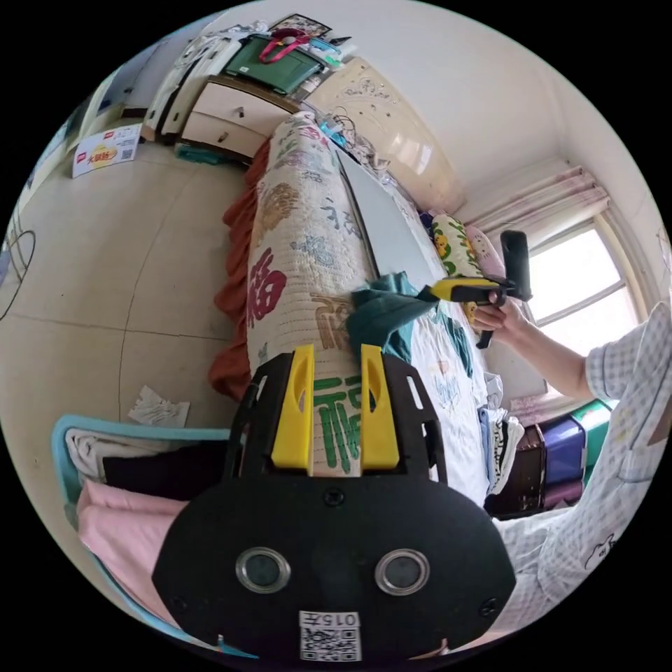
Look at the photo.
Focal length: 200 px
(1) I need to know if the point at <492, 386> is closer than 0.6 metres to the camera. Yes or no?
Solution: No
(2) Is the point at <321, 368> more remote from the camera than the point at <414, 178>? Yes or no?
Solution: No
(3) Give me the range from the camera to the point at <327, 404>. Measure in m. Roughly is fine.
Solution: 0.28
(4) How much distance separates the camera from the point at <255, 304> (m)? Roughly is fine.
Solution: 0.39
